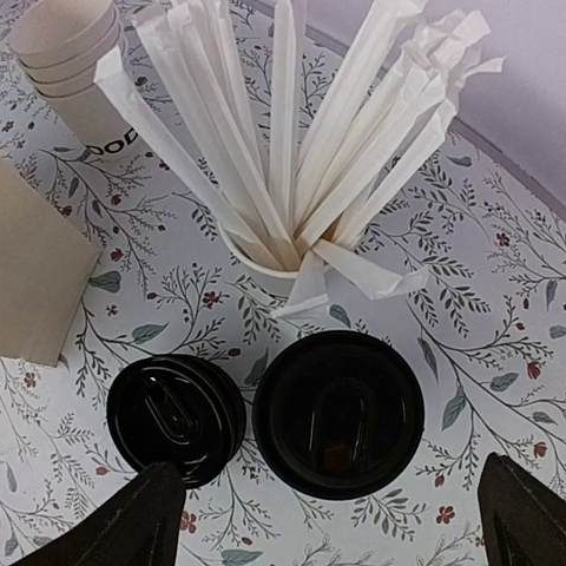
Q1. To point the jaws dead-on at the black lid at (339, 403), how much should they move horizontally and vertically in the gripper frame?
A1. right: 0.6 centimetres / down: 4.5 centimetres

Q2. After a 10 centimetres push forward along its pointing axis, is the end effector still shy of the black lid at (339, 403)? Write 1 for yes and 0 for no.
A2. 0

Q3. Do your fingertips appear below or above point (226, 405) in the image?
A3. below

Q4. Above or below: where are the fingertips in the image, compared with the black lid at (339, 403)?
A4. below

